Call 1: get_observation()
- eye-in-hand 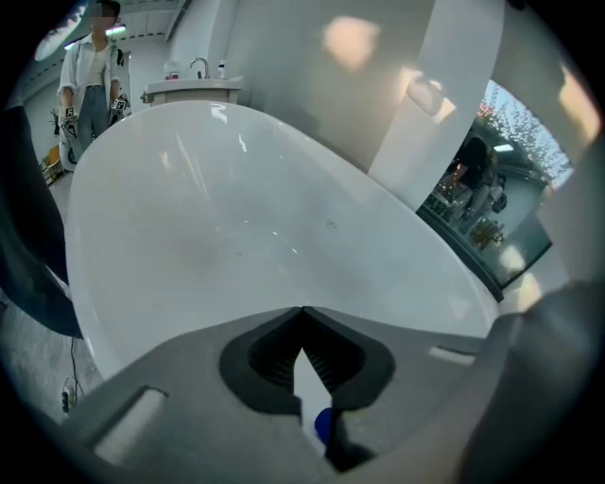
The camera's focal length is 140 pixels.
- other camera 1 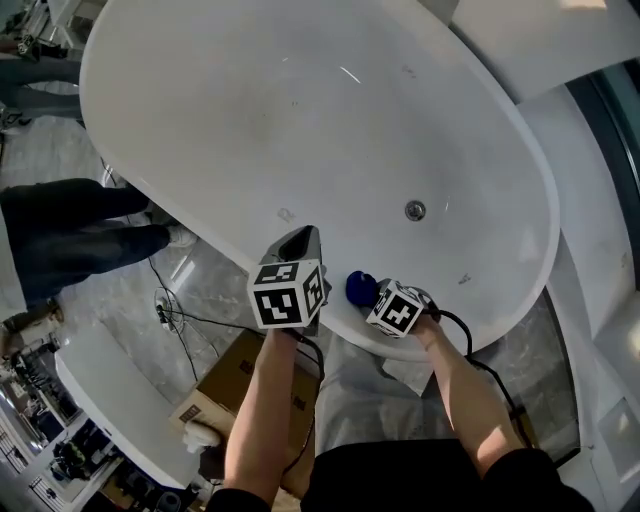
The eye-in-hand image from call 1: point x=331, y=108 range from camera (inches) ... 19.5
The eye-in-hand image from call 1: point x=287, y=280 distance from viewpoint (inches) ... 22.8
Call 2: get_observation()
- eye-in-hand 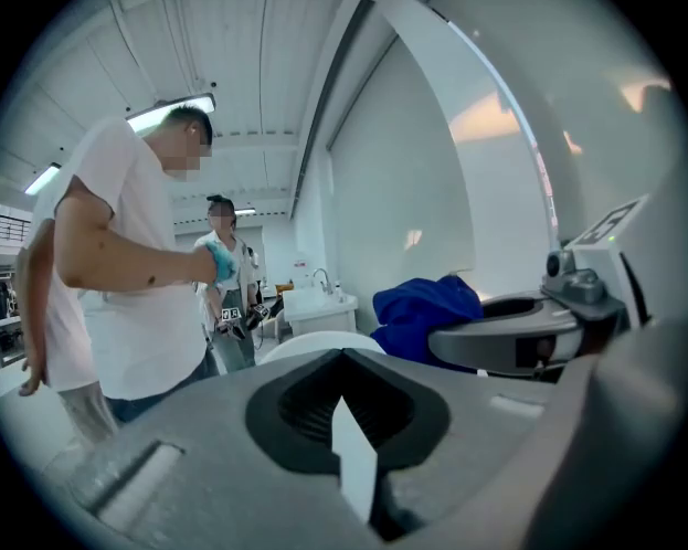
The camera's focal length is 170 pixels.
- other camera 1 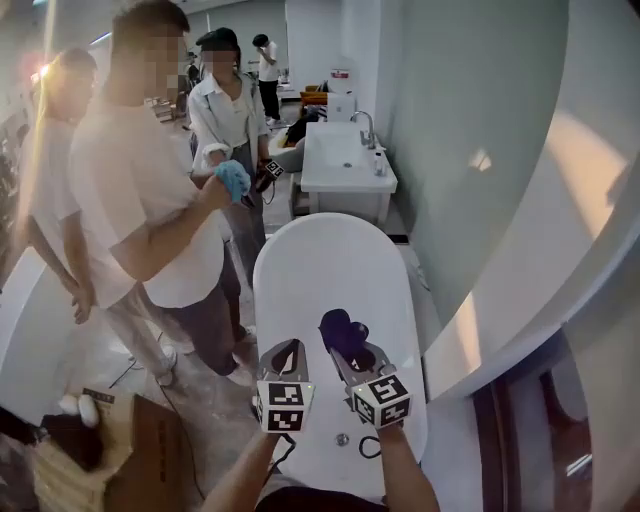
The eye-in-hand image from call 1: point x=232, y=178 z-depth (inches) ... 22.8
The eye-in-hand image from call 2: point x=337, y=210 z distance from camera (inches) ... 70.7
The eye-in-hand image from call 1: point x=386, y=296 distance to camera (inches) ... 18.7
